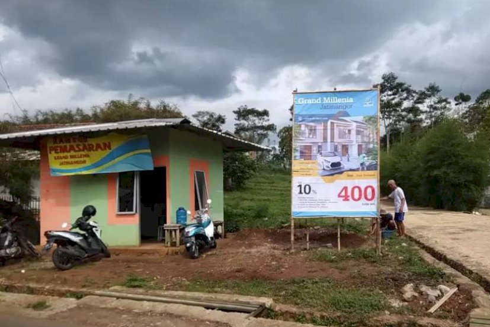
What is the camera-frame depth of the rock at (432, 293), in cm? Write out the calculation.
Opposite edges: (426, 290), (440, 295)
Actual size parallel to the image plane ≈ 21.9 cm
Size in pixels = √((440 - 426)² + (295 - 290)²) = 15 px
Focal length ≈ 440 px
Distance from the camera = focal length · actual size / size in pixels = 440 · 21.9 / 15 = 642.4 cm
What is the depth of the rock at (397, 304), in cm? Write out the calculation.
Opposite edges: (388, 300), (406, 304)
Actual size parallel to the image plane ≈ 25.7 cm
Size in pixels = √((406 - 388)² + (304 - 300)²) = 18 px
Distance from the camera = focal length · actual size / size in pixels = 440 · 25.7 / 18 = 628.2 cm
